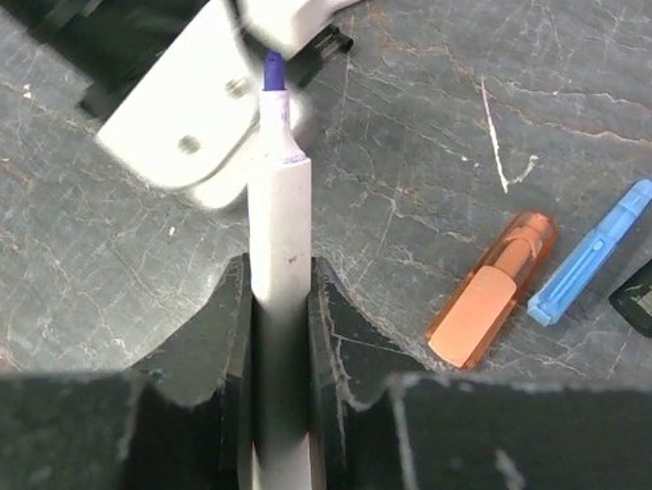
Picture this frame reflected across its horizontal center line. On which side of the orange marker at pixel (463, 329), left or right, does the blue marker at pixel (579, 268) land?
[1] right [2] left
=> 1
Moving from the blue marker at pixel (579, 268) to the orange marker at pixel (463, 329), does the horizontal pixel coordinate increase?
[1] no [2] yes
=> 1
